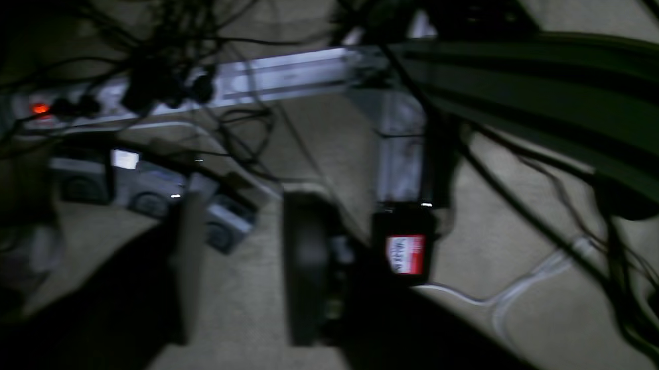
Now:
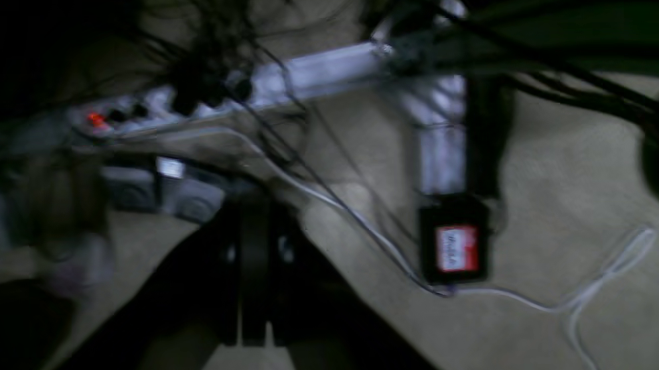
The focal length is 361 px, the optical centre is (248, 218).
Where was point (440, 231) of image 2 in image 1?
[390, 239]
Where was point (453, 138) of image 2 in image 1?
[412, 149]
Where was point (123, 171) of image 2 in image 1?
[72, 163]
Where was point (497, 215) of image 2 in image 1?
[445, 221]
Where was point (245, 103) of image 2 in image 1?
[206, 104]
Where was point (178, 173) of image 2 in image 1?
[133, 165]
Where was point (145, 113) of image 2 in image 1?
[97, 108]
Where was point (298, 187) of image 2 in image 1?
[258, 186]
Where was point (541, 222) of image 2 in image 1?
[485, 227]
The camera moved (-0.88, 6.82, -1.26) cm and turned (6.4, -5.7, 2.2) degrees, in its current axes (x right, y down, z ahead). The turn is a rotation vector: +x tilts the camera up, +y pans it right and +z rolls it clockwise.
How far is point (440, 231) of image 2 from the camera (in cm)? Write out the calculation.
In image 1: (390, 239)
Lens distortion: small
Without the rotation = (390, 239) rotated by (-6.4, 5.7, -2.2) degrees = (437, 275)
Disparity in y = 275 - 231 = 44 px
Pixels from centre = 275 - 218 = 57 px
Depth = (focal length · move down - pixels from centre · move ahead) / disparity = (361 · 6.82 - 57 · (-1.26)) / 44 = (2462.02 - (-71.82)) / 44 = 2533.84 / 44 = 57.6 cm
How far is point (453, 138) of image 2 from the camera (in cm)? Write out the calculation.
In image 1: (412, 149)
Lens distortion: small
Without the rotation = (412, 149) rotated by (-6.4, 5.7, -2.2) degrees = (452, 181)
Disparity in y = 181 - 138 = 43 px
Pixels from centre = 181 - 218 = -37 px
Depth = (focal length · move down - pixels from centre · move ahead) / disparity = (361 · 6.82 - (-37) · (-1.26)) / 43 = (2462.02 - 46.62) / 43 = 2415.4 / 43 = 56.2 cm
